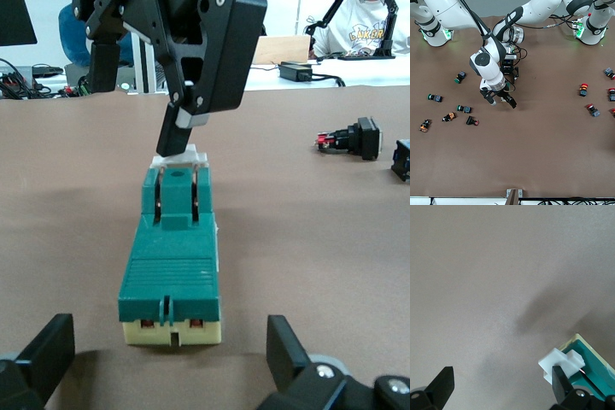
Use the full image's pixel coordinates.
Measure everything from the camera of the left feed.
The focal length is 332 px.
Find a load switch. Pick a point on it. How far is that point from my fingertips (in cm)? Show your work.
Where the fingertips would meet: at (169, 333), depth ≈ 16.4 cm
Load switch: at (170, 265), depth ≈ 15.6 cm
Forward = object depth − fingertip depth = 15.6 − 16.4 = -0.8 cm
Right of the fingertips ≈ 0.1 cm
Down from the fingertips ≈ -3.6 cm
Total distance = √(forward² + right² + down²) = √((-0.8)² + 0.1² + (-3.6)²) = 3.7 cm
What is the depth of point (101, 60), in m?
0.258
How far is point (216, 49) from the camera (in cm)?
17.8
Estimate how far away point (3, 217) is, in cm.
26.3
